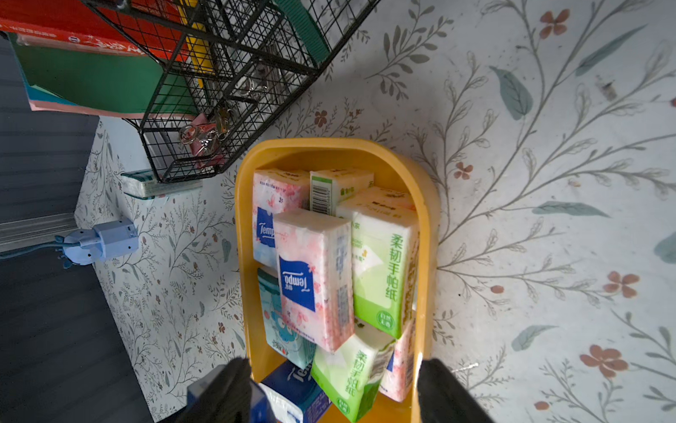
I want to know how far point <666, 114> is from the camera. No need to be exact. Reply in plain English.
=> Close to 145 mm.
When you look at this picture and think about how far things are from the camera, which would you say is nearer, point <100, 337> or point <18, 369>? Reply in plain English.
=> Point <18, 369> is nearer the lens.
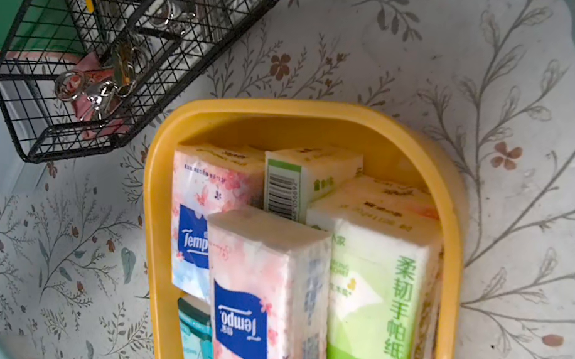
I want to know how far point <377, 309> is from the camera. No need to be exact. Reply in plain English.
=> Close to 161 mm.
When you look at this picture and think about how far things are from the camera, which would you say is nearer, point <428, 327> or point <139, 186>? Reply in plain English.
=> Point <428, 327> is nearer the lens.
